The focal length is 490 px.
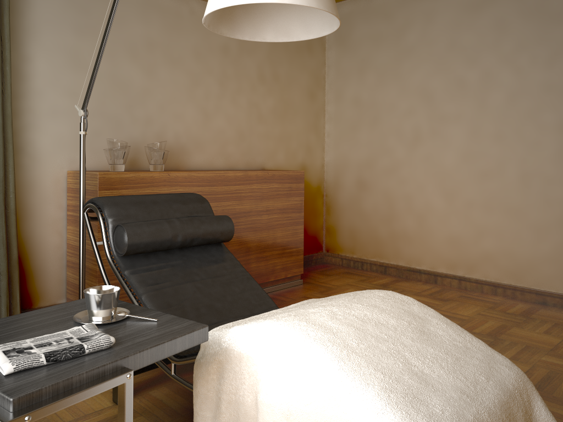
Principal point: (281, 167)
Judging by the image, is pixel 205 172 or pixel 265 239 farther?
pixel 265 239

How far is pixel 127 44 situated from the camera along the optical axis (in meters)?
3.21

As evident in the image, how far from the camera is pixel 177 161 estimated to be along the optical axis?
3.50m

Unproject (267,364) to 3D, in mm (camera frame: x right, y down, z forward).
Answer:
(-37, 527, 1297)

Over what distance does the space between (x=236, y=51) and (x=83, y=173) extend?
194 centimetres

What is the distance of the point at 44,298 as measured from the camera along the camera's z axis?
2.86 metres

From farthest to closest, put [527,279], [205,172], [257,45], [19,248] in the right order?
[257,45] → [527,279] → [205,172] → [19,248]

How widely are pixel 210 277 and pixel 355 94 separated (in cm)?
278

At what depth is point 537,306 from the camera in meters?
3.30

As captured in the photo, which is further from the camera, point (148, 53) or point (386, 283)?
point (386, 283)

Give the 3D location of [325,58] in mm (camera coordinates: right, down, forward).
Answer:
(426, -1049, 4677)

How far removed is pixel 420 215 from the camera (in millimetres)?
3990

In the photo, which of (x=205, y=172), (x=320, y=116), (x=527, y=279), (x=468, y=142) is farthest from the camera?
(x=320, y=116)

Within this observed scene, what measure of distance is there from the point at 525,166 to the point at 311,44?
2144 millimetres

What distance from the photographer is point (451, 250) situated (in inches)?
150

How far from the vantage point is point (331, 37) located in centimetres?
464

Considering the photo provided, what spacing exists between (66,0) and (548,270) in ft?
11.8

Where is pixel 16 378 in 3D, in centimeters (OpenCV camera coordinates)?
(-53, 43, 98)

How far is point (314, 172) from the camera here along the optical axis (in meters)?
4.58

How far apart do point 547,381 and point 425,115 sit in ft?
7.42

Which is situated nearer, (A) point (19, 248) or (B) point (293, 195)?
(A) point (19, 248)

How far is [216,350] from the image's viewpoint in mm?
1472

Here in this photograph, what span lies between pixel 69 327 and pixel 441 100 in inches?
130
